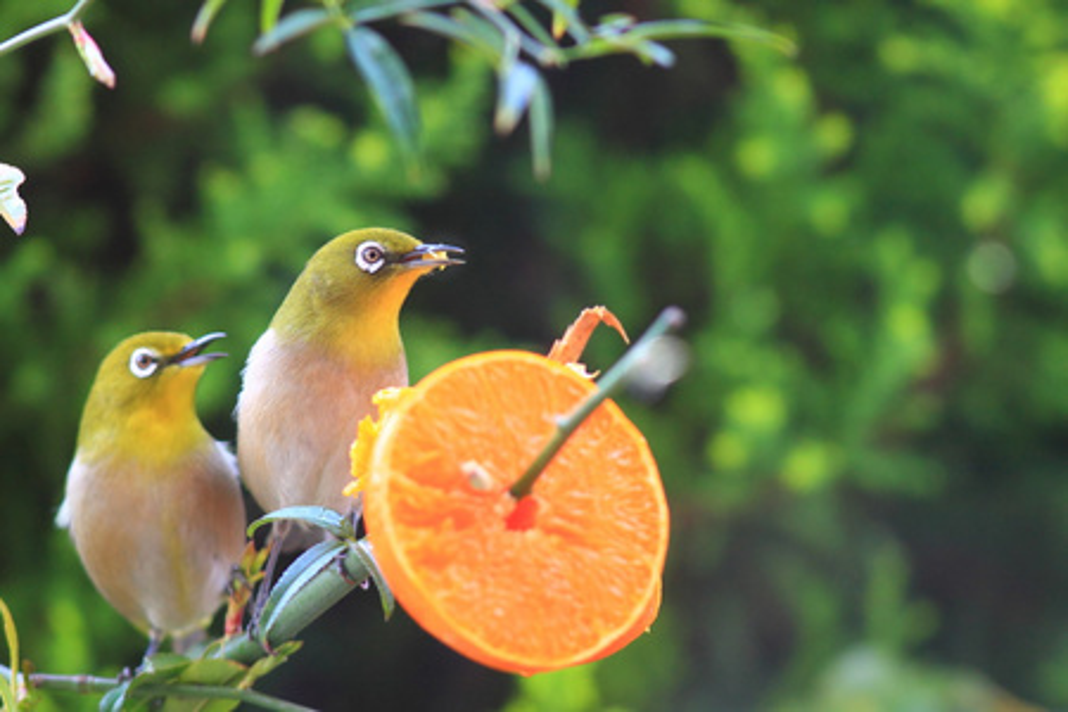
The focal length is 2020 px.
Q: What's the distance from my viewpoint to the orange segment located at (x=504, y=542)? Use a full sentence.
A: Relative to the camera, the orange segment located at (x=504, y=542) sits at a depth of 0.376 metres.
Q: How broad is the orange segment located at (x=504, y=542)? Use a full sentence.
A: Measured across, the orange segment located at (x=504, y=542) comes to 0.061 metres.
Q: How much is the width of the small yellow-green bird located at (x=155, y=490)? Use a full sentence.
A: For the small yellow-green bird located at (x=155, y=490), the width is 0.046 metres.
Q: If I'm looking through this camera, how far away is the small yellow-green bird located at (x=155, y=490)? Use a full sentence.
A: From the lens, the small yellow-green bird located at (x=155, y=490) is about 0.532 metres away.
